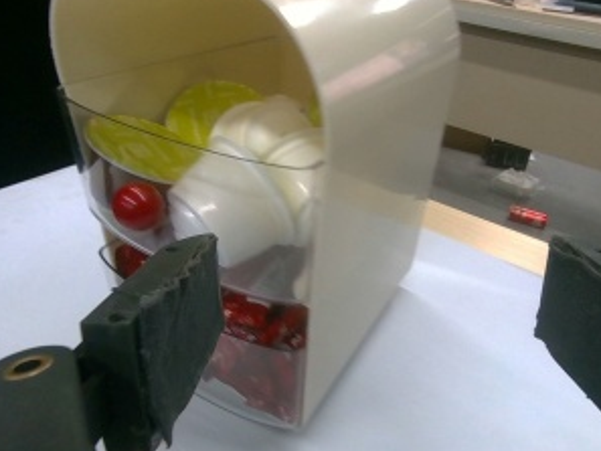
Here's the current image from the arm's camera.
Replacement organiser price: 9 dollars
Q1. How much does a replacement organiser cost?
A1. 9 dollars

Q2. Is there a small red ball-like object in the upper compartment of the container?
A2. Yes, a shiny red round object sits in the upper compartment.

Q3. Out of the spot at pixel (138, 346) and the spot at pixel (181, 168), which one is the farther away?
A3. spot at pixel (181, 168)

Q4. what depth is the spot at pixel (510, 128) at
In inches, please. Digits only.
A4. 58.5

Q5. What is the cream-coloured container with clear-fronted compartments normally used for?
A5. It is normally used for storing and organising small items.

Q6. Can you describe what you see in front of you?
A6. A cream-coloured container with a rounded top and clear-fronted compartments stands on a white surface, holding white cups or pods, yellow-green lids and red items. Dark gripper fingers show at the left and right edges, and a small red cylinder lies in the background.

